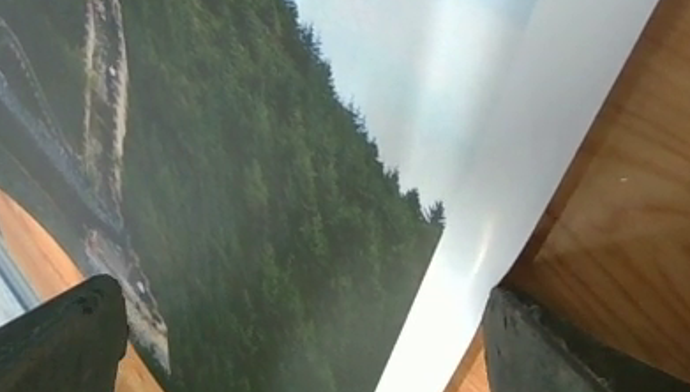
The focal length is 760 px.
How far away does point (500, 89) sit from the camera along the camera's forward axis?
12.5cm

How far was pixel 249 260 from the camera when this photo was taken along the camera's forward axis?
22.9cm

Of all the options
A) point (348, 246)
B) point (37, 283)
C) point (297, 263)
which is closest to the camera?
point (348, 246)

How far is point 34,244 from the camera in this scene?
490 millimetres

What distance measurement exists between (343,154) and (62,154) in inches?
8.23

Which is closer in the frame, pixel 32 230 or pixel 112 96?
pixel 112 96

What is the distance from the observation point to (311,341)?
0.219 metres

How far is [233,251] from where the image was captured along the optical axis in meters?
0.236

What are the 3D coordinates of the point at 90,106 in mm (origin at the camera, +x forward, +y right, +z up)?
(283, -95, 33)

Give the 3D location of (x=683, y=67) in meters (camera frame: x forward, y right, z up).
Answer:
(0.101, 0.045, 0.017)

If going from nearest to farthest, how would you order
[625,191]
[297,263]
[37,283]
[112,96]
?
[625,191]
[297,263]
[112,96]
[37,283]

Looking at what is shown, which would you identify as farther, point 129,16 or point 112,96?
point 112,96

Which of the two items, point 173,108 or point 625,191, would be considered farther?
point 173,108

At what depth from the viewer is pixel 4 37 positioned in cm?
33.1

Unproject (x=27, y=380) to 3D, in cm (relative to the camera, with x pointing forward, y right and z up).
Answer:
(10.0, -4.2, -2.5)

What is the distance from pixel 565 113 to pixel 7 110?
325 mm

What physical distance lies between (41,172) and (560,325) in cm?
31.7

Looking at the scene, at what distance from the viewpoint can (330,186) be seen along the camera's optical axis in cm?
17.6

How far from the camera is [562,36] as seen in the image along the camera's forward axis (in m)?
0.111

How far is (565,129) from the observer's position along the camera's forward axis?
118 mm

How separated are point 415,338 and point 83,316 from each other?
0.082m

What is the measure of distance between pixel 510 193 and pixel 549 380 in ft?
0.120

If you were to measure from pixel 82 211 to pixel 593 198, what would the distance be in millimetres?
277
